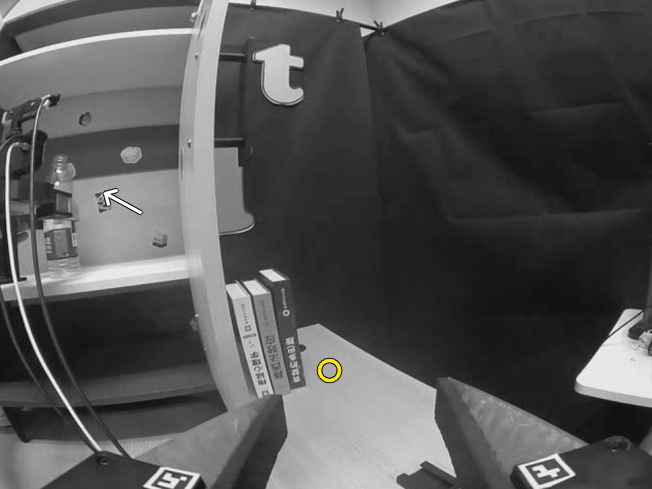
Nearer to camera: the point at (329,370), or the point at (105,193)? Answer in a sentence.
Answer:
The nearer one is the point at (105,193).
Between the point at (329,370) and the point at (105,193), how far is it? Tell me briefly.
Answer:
Estimated: 738 mm.
